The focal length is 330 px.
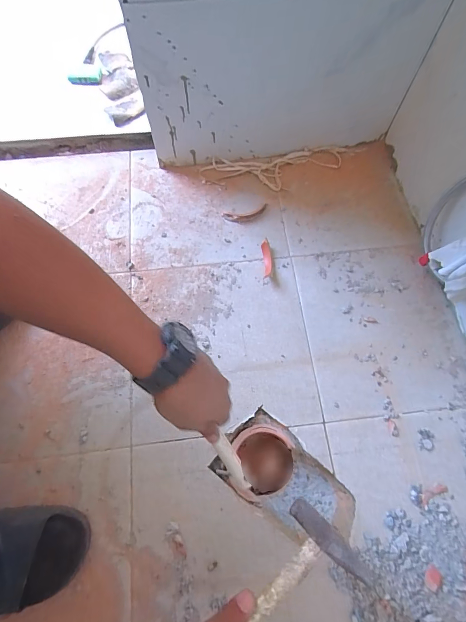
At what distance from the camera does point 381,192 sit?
703 mm

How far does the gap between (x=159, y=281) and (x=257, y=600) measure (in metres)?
0.466

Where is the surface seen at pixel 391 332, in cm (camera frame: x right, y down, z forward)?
(27.8, 3.7, 57.8)

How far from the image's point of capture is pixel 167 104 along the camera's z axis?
59.4 centimetres

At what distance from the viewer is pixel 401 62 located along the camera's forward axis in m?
0.589

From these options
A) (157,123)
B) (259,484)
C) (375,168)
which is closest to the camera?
(259,484)

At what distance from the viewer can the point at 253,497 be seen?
0.494m

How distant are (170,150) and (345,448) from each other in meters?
0.651

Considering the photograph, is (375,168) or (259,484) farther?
(375,168)

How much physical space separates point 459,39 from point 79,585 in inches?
39.42

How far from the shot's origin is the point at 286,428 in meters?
0.521

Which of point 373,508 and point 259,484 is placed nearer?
point 373,508

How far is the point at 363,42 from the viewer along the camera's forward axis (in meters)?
0.551

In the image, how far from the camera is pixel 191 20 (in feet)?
1.571

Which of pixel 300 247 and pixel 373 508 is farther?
pixel 300 247

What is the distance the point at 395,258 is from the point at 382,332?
16.1 centimetres

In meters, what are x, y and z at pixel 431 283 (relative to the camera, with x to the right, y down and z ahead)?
(0.375, -0.052, 0.622)

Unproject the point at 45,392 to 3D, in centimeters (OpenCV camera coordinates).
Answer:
(-30.3, 13.2, 53.3)

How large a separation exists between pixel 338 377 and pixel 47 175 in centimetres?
72.9

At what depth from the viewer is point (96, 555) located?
452mm

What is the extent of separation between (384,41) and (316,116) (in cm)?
16.0

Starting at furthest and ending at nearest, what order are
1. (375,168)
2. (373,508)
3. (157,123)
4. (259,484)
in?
1. (375,168)
2. (157,123)
3. (259,484)
4. (373,508)

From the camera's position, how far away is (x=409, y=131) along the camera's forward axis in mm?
684
